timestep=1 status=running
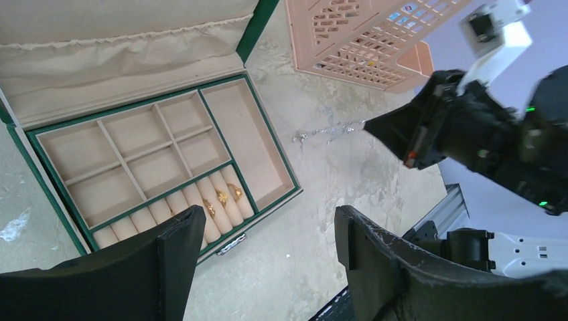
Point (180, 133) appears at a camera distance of 11.8 in.
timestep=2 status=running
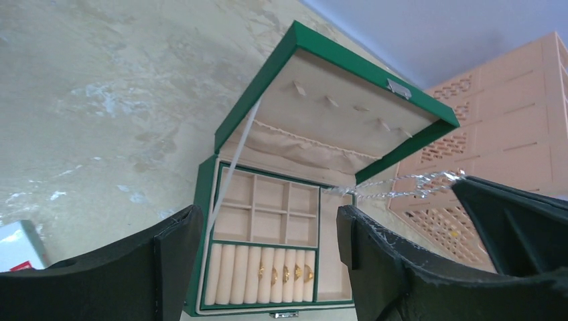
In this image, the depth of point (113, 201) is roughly 12.4 in.
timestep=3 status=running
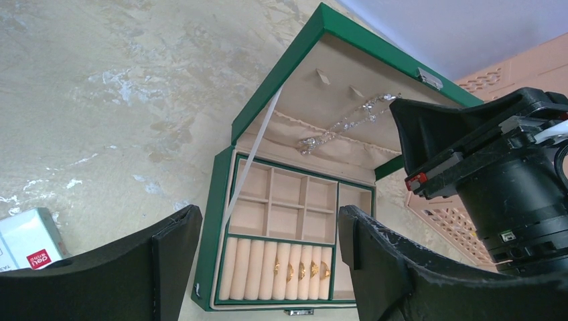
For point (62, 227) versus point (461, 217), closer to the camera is point (62, 227).
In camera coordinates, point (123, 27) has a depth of 13.3 in.
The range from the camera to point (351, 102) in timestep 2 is 11.9 in.
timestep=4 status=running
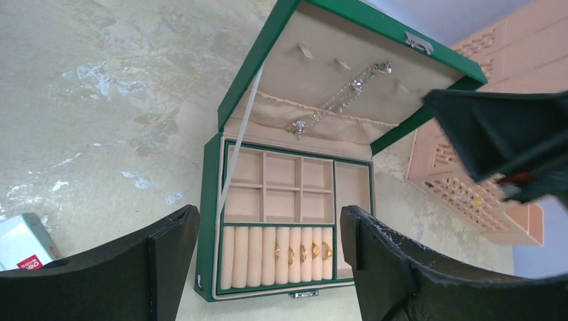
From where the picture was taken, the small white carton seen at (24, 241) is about 9.1 in away.
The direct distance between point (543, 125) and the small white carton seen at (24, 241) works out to 15.1 in.
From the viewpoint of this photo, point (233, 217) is 12.4 in away.
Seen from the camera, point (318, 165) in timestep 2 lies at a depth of 15.8 in.
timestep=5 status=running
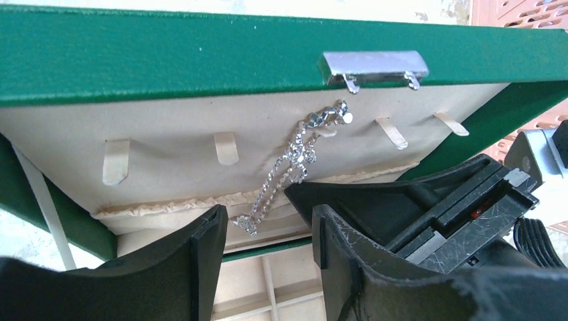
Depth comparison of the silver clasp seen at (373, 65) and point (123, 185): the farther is point (123, 185).
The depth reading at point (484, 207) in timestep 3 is 7.2 in.
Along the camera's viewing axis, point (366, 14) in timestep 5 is 15.1 in out.
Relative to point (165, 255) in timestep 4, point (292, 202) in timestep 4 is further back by 9.8 in.
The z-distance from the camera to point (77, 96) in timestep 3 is 11.9 in.
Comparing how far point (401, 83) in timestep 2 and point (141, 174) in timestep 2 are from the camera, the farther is point (141, 174) in timestep 2.
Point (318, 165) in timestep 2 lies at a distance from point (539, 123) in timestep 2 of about 13.2 in.
